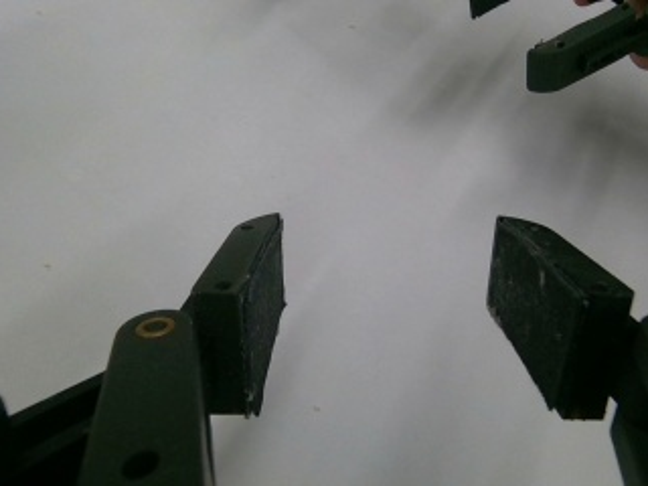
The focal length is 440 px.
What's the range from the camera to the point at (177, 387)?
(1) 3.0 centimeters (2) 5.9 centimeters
(2)
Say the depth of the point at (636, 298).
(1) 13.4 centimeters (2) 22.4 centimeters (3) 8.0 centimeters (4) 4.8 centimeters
(2)
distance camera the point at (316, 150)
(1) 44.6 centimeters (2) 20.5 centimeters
(2)
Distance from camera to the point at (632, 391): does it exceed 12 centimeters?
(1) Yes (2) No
(2)
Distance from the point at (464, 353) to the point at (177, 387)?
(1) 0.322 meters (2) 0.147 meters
(2)
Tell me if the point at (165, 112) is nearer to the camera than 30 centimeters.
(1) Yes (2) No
(1)
